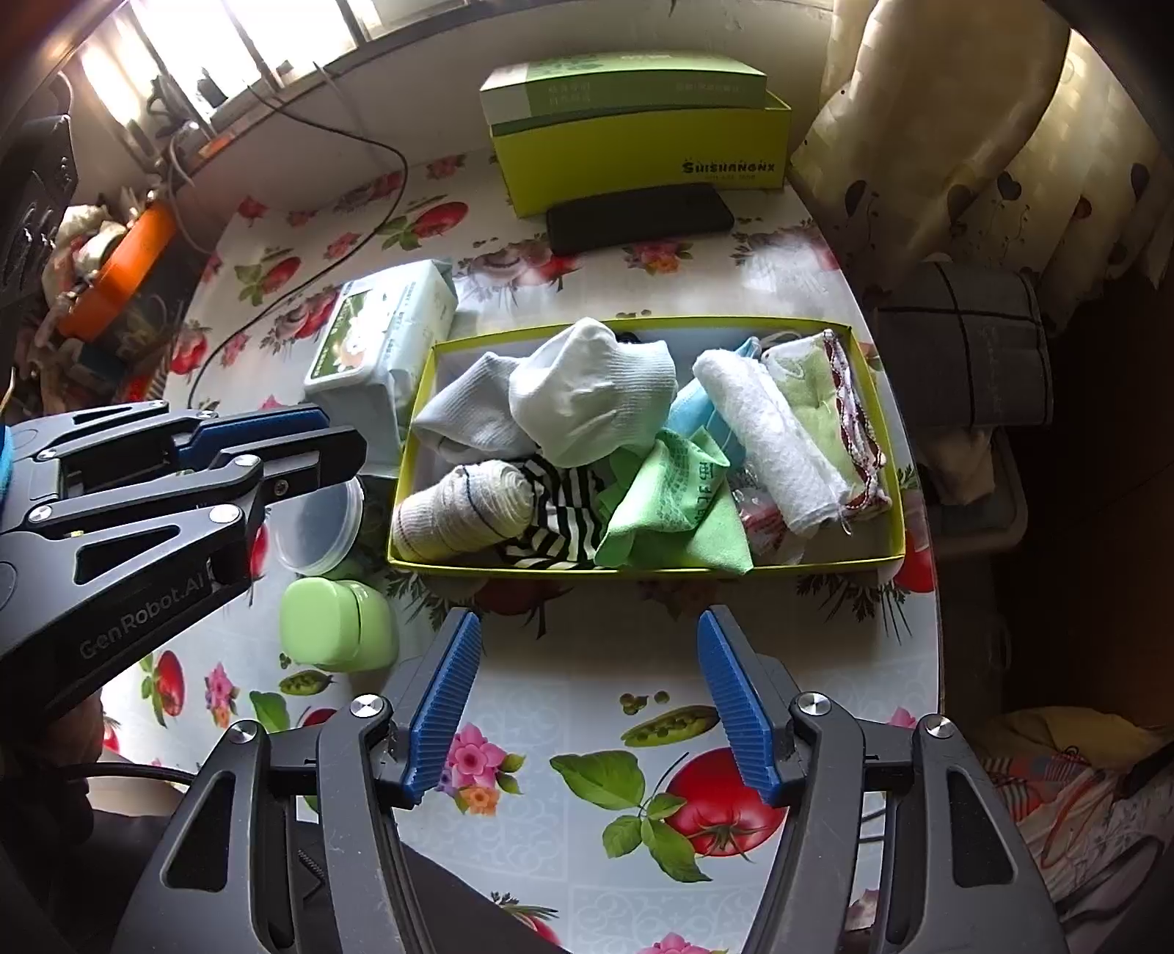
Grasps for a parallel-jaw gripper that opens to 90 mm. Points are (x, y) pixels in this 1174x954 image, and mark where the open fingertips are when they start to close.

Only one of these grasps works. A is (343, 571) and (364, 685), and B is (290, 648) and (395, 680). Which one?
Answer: B

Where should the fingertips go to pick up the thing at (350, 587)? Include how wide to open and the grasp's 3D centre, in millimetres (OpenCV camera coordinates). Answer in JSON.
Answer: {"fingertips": [[308, 668], [387, 595]], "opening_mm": 77, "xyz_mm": [-140, 79, 229]}

